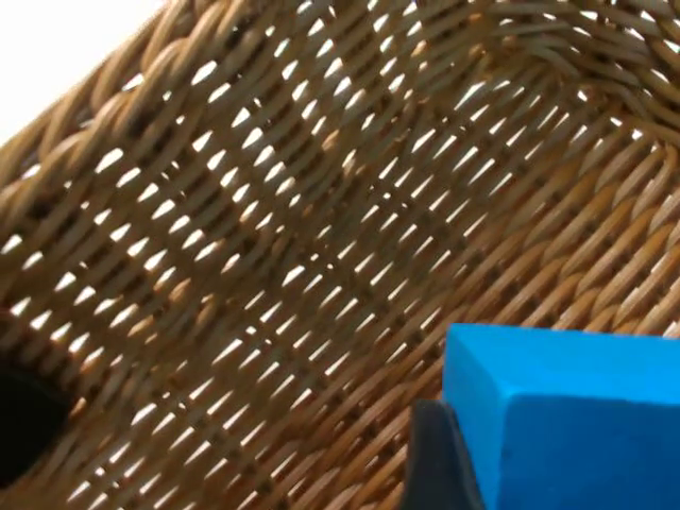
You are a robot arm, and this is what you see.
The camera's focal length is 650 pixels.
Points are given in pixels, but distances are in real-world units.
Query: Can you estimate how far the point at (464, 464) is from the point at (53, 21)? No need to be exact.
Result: 39 cm
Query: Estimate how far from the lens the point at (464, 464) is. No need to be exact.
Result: I'd estimate 9 cm.
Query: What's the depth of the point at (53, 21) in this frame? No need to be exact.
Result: The depth is 38 cm.
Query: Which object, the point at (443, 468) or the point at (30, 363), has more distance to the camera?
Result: The point at (30, 363) is more distant.
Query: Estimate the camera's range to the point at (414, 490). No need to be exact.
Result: The point at (414, 490) sits about 9 cm away.
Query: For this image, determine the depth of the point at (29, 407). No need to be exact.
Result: Close to 15 cm.
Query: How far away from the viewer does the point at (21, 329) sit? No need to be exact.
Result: Somewhere near 16 cm.
